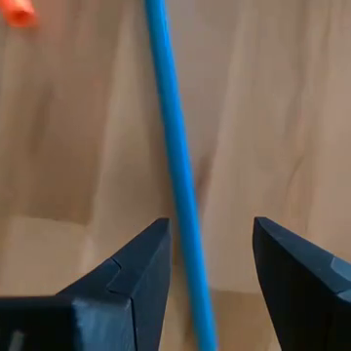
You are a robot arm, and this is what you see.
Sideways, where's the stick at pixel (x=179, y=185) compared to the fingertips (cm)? Close to 1.3 cm to the left.
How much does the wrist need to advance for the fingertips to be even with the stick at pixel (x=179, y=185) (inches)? Roughly 0.7 in ahead of the tips.
